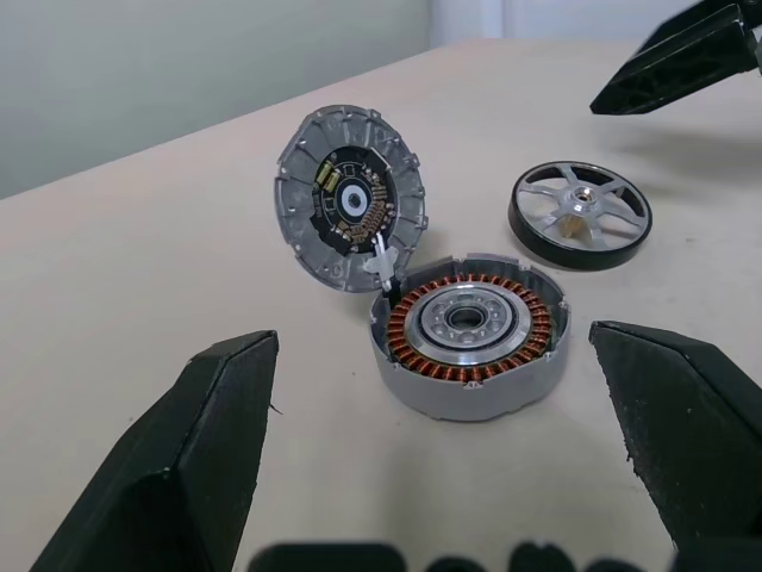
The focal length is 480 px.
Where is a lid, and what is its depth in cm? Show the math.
Location: (350, 207)
Endpoints: (351, 106), (351, 291)
Span in pixels = 291 - 106 = 185 px
True span ~ 7.7 cm
Depth = focal length * true span / span in pixels = 480 * 7.7 / 185 = 20.0 cm
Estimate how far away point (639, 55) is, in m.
0.259
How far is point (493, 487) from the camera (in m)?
0.157
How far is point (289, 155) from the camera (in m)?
0.187
